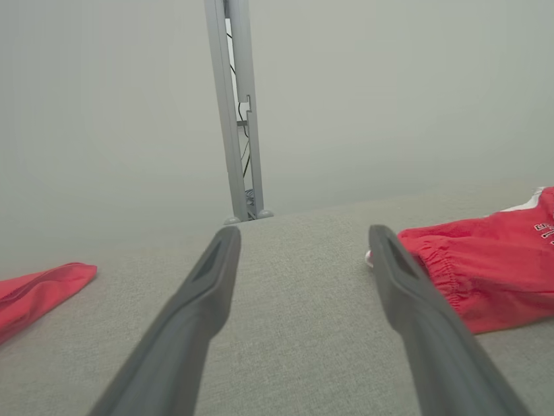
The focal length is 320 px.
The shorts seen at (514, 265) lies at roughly 23 cm from the camera.
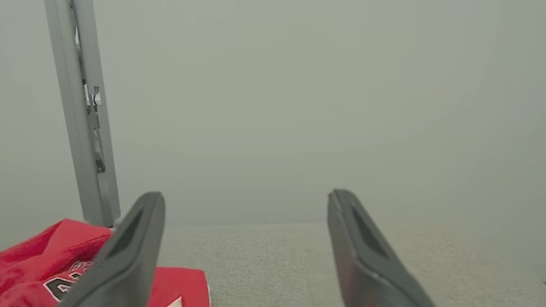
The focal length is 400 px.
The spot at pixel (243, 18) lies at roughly 70 cm from the camera.
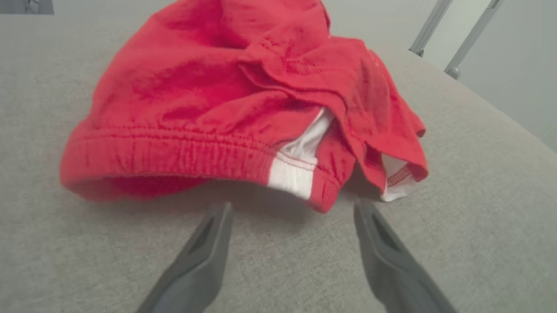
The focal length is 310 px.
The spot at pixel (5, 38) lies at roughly 22 cm from the camera.
